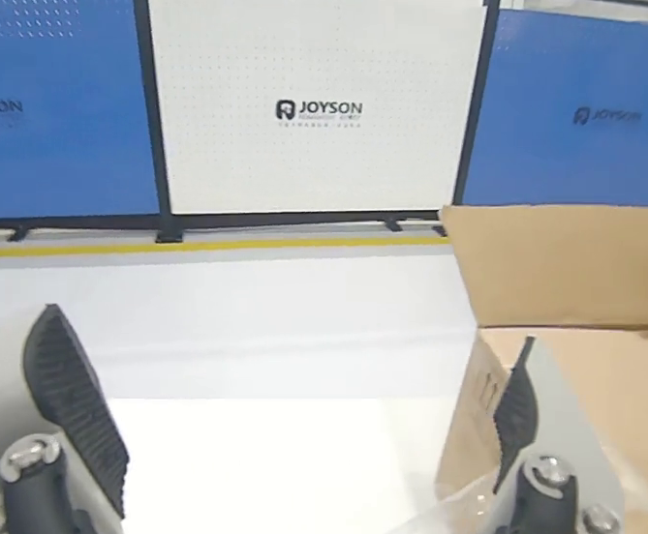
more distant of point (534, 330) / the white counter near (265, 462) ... the white counter near (265, 462)
